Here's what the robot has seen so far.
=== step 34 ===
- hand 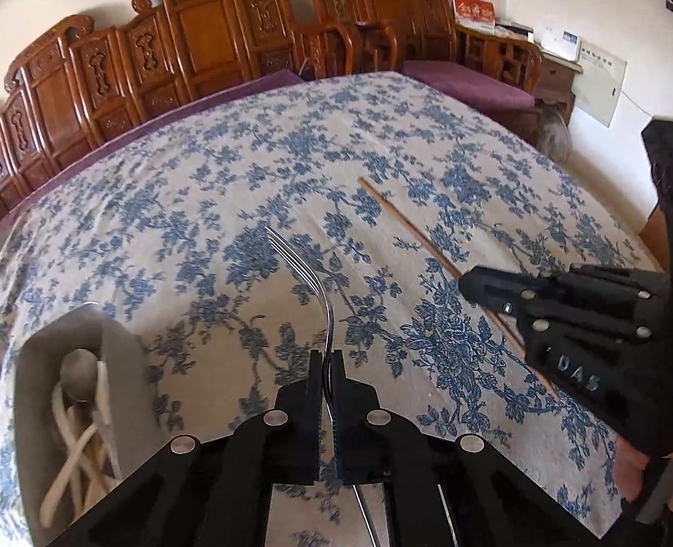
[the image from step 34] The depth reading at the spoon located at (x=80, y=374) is 16.6 centimetres.
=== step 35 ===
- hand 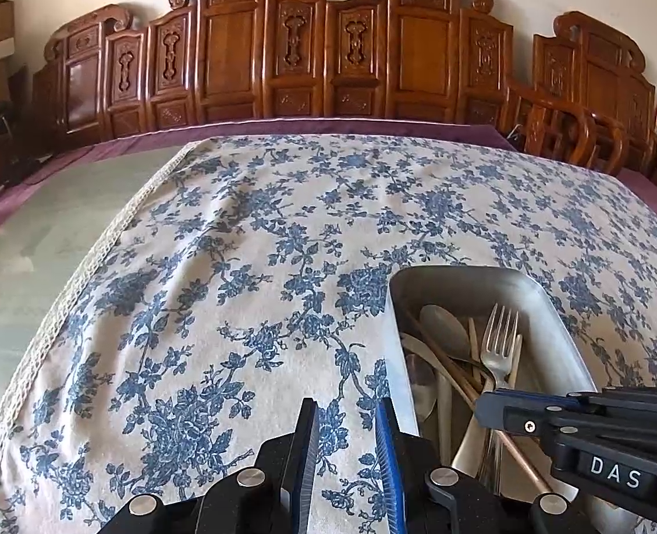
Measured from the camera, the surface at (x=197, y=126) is 123.9 centimetres away.
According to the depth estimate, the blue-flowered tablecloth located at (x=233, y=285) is 31.7 centimetres from the camera.
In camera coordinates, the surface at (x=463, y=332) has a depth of 26.3 centimetres.
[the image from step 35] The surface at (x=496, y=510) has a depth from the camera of 5.8 centimetres.
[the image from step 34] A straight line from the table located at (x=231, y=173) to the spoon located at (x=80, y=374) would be 27.5 centimetres long.
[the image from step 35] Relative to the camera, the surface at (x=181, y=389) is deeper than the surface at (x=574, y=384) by 4.7 centimetres.
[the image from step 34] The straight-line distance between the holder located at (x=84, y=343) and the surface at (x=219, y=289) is 13.1 centimetres.
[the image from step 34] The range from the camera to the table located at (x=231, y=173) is 33.2 centimetres.
